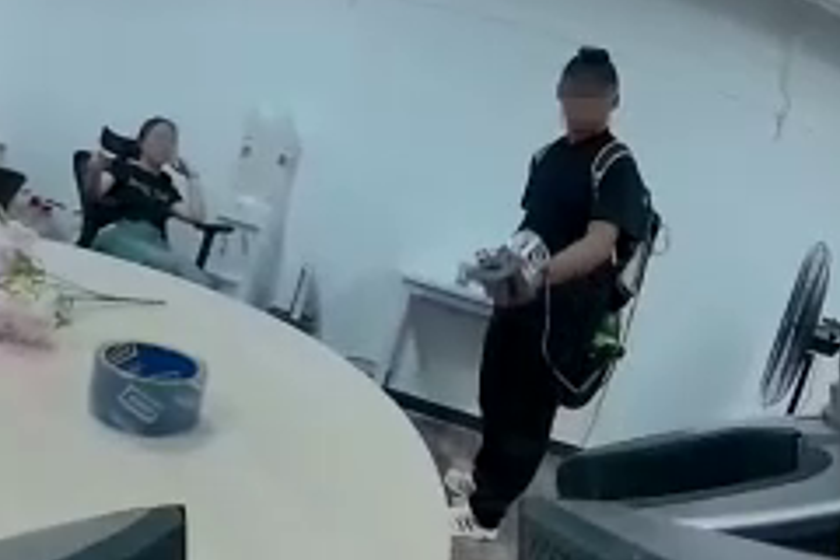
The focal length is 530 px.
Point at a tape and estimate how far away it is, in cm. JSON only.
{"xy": [148, 390], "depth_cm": 37.7}
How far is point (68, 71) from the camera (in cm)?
315.0
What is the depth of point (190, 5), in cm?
302.3
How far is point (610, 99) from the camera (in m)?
1.622
